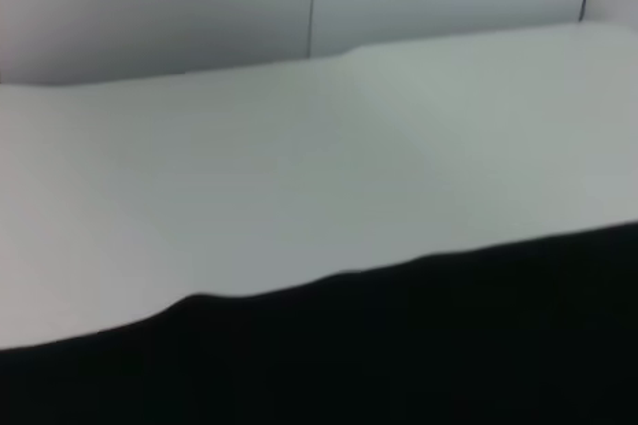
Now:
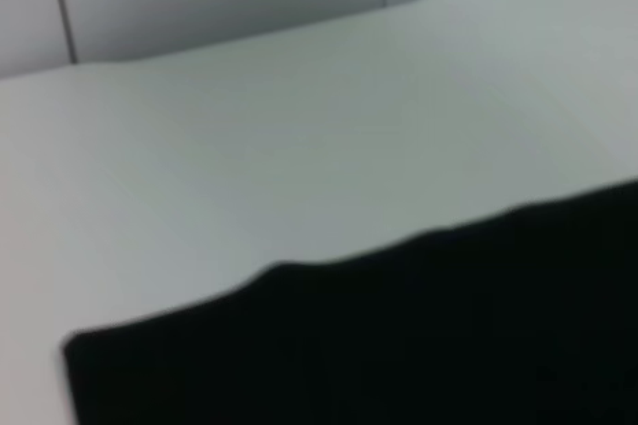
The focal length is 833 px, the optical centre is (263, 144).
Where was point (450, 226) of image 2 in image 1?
[361, 270]
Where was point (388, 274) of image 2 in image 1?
[300, 312]
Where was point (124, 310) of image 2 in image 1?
[34, 332]
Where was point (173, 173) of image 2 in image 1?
[92, 200]
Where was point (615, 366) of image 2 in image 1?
[506, 411]
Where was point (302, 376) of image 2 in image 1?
[211, 405]
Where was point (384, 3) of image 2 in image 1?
[309, 55]
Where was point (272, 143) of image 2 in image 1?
[193, 178]
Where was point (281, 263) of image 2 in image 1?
[197, 295]
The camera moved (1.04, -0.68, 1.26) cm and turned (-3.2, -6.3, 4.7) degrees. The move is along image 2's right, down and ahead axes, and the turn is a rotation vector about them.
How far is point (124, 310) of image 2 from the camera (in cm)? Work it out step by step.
Match in image 1: (34, 332)
Lens distortion: small
With the camera's turn undone = (34, 332) rotated by (3.2, 6.3, -4.7) degrees = (146, 294)
Disparity in x = 146 - 124 = 22 px
Pixels from centre = 146 - 263 = -117 px
Depth = (focal length × move right - pixels from centre × move ahead) / disparity = (833 × 1.04 - (-117) × 1.26) / 22 = (866.32 - (-147.42)) / 22 = 1013.74 / 22 = 46.1 cm
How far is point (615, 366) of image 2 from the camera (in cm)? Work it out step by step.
Match in image 1: (506, 411)
Lens distortion: small
With the camera's turn undone = (506, 411) rotated by (3.2, 6.3, -4.7) degrees = (624, 345)
Disparity in y = 345 - 366 = -21 px
Pixels from centre = 345 - 144 = 201 px
Depth = (focal length × move down - pixels from centre × move ahead) / disparity = (833 × (-0.68) - 201 × 1.26) / (-21) = (-566.44 - 253.26) / (-21) = -819.7 / (-21) = 39.0 cm
